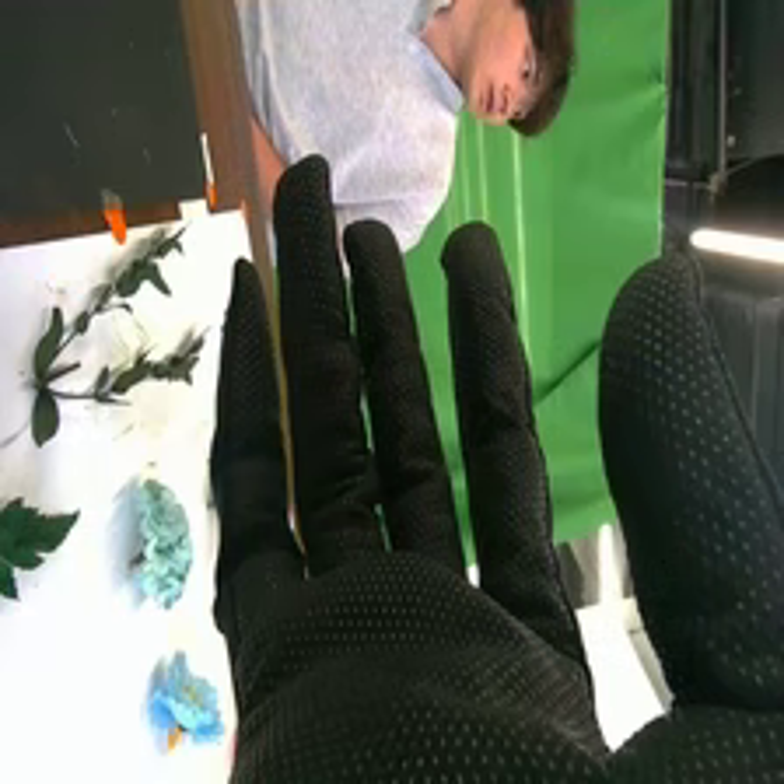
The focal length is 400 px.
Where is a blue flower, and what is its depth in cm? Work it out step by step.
Position in the image: (166, 561)
Opposite edges: (146, 543), (192, 545)
Size in the image = sqrt((192 - 146)^2 + (545 - 543)^2) = 46 px
Actual size: about 2.7 cm
Distance from the camera = focal length * actual size / size in the image = 400 * 2.7 / 46 = 23.5 cm
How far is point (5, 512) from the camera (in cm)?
16.8
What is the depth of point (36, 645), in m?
0.18
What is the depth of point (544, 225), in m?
1.59
